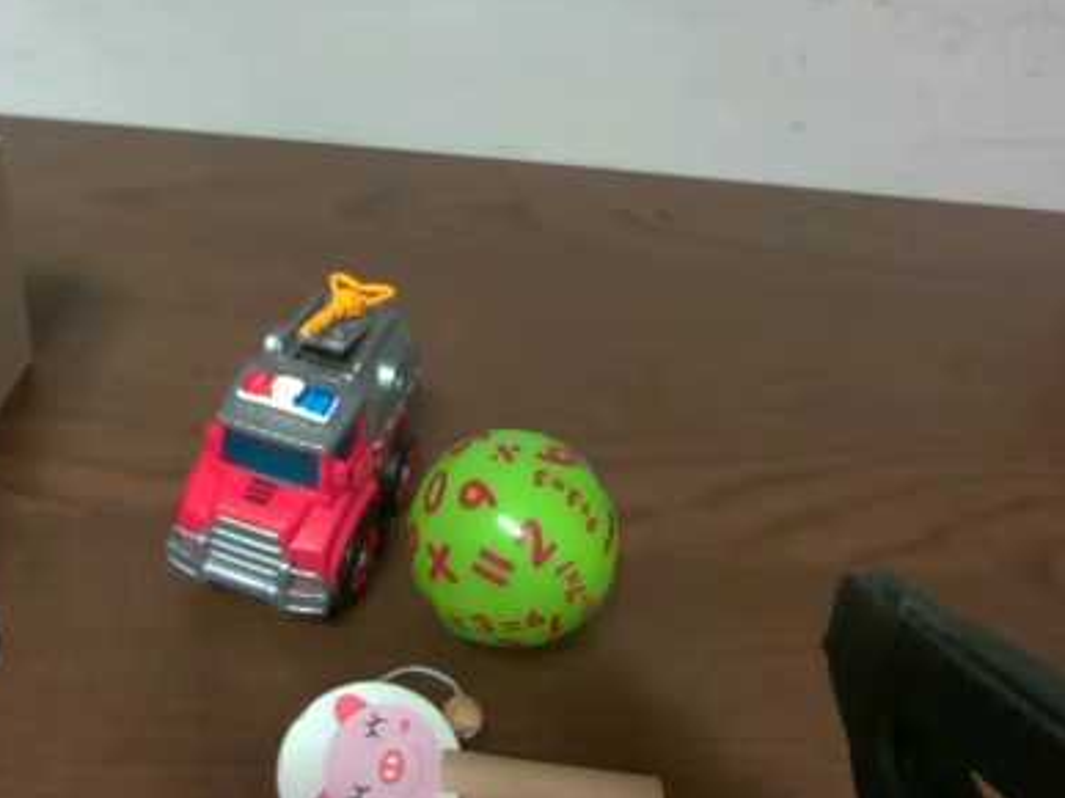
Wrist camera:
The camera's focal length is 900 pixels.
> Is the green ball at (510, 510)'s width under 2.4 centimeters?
No.
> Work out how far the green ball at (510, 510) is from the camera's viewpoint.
25.2 centimeters.
